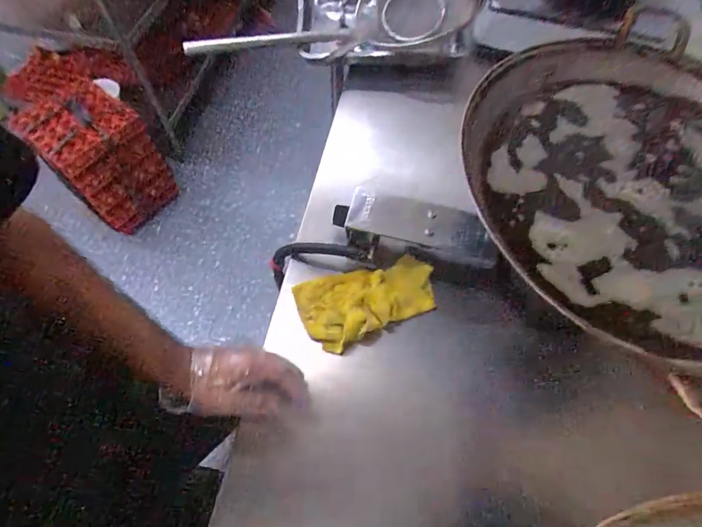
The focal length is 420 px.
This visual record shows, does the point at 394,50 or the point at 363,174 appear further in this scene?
the point at 363,174

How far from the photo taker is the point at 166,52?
1374 mm

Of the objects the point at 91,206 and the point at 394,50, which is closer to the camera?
the point at 394,50

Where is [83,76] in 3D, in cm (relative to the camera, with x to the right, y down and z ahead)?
(-88.1, -61.7, 137.6)

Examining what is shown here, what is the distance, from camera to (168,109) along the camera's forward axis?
1576 mm

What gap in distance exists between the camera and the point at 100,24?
1208mm

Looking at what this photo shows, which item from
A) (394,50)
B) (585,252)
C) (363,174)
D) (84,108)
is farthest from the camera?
(84,108)

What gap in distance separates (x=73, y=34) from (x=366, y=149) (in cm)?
99.3

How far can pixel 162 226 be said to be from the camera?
5.145 feet

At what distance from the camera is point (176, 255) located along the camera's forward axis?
5.088 ft

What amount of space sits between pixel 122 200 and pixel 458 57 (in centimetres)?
126.0

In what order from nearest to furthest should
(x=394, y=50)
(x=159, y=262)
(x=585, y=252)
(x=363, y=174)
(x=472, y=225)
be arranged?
(x=585, y=252) < (x=472, y=225) < (x=394, y=50) < (x=363, y=174) < (x=159, y=262)

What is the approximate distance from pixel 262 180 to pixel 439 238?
1.220 meters

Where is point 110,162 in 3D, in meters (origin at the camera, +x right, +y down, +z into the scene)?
(-0.824, -0.347, 1.431)

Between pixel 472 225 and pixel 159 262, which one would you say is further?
pixel 159 262

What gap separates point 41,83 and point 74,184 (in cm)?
38.9

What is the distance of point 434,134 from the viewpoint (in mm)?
978

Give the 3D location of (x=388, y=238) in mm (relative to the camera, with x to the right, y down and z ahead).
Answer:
(61, -41, 670)

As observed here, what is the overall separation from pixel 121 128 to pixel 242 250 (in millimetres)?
564

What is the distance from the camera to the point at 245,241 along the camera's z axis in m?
1.604

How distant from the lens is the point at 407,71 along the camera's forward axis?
877 millimetres

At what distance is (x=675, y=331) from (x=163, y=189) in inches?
64.53

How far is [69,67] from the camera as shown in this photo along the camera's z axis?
1.385 metres
